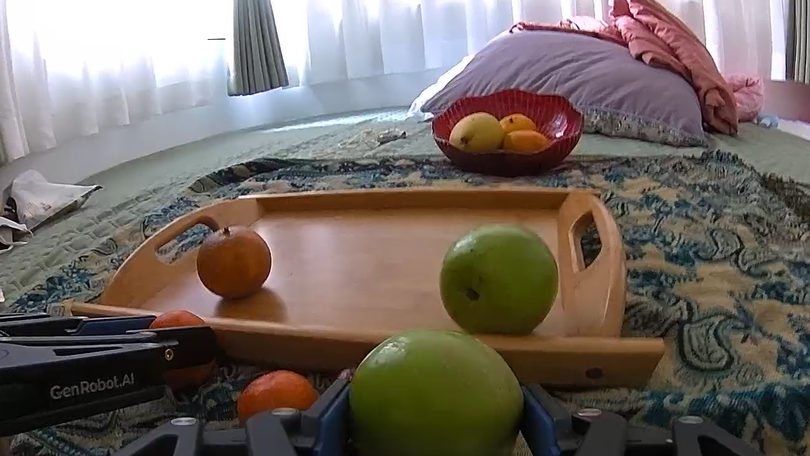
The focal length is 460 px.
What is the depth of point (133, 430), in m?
0.18
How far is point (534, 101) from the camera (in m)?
0.69
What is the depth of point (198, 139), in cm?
157.5
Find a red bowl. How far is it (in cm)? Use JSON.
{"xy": [551, 113], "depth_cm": 65.5}
